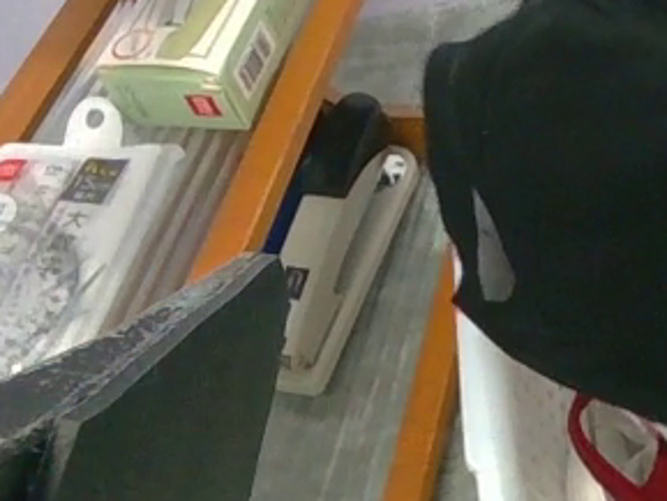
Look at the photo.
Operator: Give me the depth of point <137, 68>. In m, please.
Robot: About 0.404 m
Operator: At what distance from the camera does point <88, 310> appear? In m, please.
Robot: About 0.373 m
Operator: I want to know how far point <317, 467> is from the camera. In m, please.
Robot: About 0.480 m
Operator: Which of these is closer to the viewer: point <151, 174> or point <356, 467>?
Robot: Point <151, 174>
